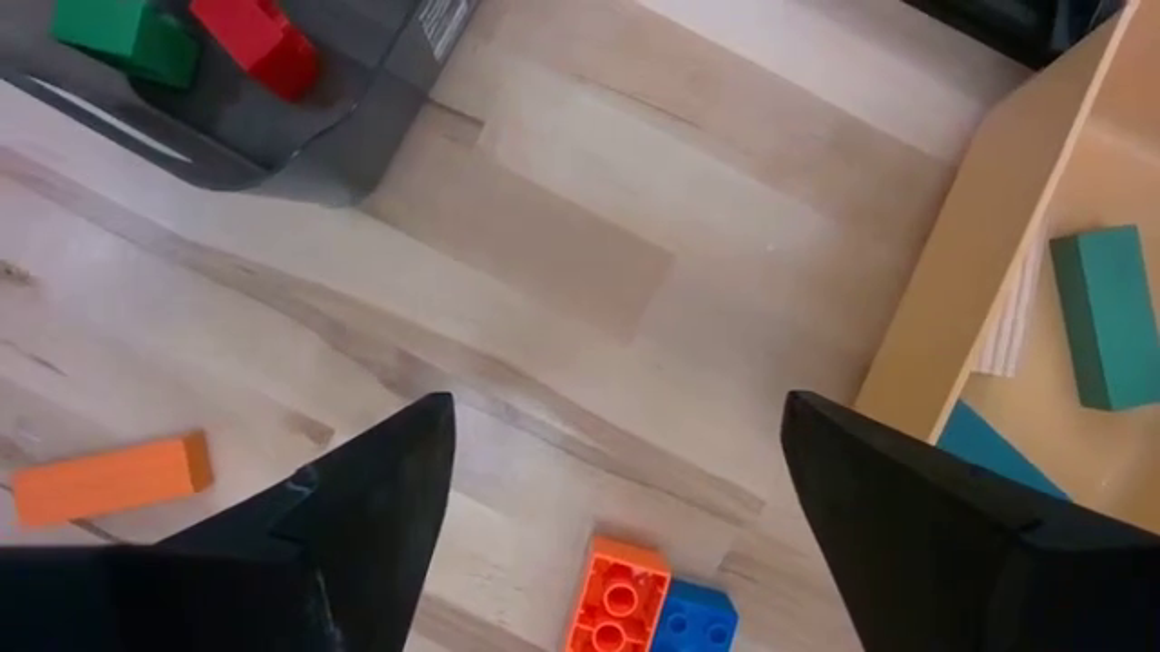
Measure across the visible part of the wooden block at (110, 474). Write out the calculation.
Real span ≈ 2.4 cm
Opposite edges: (106, 453), (118, 509)
Apparent span = √((118 - 106)² + (509 - 453)²) = 57 px
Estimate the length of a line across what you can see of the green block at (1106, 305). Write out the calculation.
Real span ≈ 7.1 cm
Opposite edges: (1093, 233), (1126, 407)
Apparent span = √((1126 - 1093)² + (407 - 233)²) = 177 px
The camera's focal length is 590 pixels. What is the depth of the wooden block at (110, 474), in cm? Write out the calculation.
Distance = focal length × real span / apparent span = 590 × 2.4 / 57 = 24.8 cm
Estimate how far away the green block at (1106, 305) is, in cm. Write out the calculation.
Distance = focal length × real span / apparent span = 590 × 7.1 / 177 = 23.7 cm
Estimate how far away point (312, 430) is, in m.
0.251
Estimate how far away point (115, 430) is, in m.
0.250
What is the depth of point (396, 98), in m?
0.215
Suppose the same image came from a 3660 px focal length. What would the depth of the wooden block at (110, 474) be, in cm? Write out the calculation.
Distance = focal length × real span / apparent span = 3660 × 2.4 / 57 = 154.1 cm
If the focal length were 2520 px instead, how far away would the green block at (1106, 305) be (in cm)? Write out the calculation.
Distance = focal length × real span / apparent span = 2520 × 7.1 / 177 = 101.1 cm
